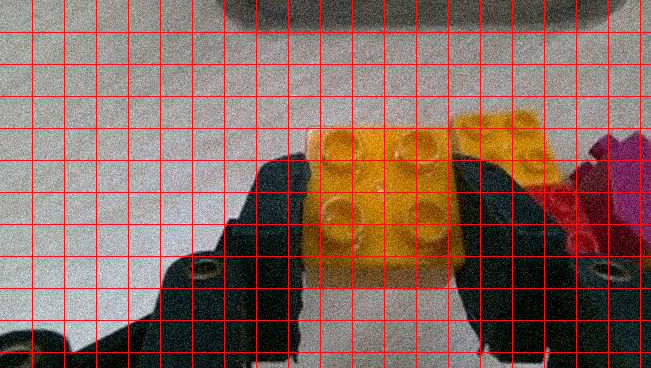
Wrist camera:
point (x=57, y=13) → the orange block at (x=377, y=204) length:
22 cm.
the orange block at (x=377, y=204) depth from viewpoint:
10 cm.
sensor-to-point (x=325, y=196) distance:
10 cm.
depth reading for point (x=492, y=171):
9 cm.
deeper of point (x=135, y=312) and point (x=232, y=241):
Point (x=135, y=312).
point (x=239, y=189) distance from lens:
18 cm.
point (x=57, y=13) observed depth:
24 cm.
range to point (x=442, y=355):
15 cm.
